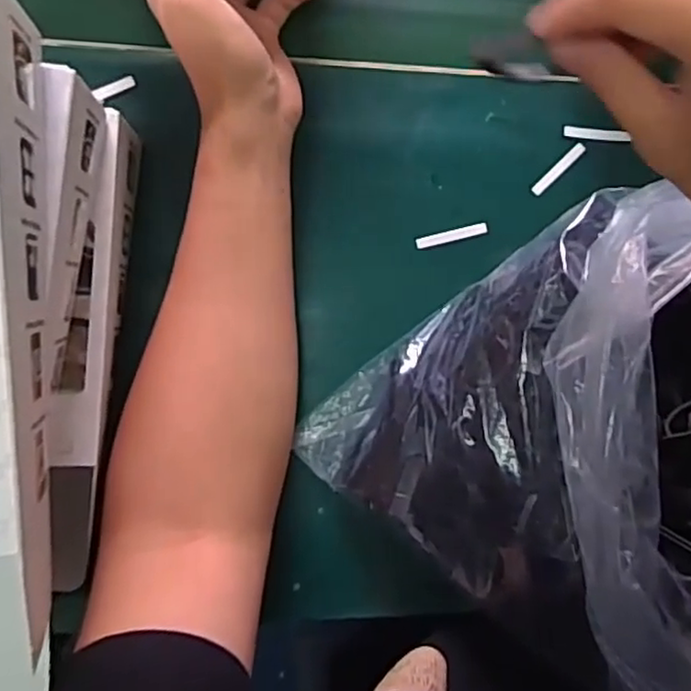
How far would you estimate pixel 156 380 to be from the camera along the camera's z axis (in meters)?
0.362

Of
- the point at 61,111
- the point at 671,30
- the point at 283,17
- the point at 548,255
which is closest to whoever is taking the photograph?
the point at 671,30

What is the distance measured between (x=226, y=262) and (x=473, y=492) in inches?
6.91

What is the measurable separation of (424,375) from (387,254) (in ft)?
0.278

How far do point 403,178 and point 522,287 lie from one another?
11.7 cm

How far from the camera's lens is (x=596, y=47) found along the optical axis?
0.689 feet

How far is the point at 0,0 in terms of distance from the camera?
0.218 m

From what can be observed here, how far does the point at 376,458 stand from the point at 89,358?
0.518 ft

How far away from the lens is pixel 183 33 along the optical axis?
0.330m

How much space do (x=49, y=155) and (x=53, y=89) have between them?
2.7cm

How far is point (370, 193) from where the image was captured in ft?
1.356

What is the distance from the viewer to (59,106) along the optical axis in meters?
0.272

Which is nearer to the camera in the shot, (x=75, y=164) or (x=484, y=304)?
(x=75, y=164)

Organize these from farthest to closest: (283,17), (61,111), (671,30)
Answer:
(283,17) → (61,111) → (671,30)

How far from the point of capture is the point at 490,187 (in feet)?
1.360

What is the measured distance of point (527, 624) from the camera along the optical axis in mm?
372

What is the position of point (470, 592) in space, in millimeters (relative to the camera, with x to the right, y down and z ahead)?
(69, 133, 374)

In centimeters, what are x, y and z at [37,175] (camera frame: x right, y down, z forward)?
(-11.1, -6.3, 26.0)

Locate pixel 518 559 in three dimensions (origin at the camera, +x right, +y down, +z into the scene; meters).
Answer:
(0.091, 0.110, 0.351)

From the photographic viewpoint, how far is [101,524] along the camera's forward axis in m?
0.360

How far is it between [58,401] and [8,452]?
0.139 m

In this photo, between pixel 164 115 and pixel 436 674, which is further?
pixel 164 115
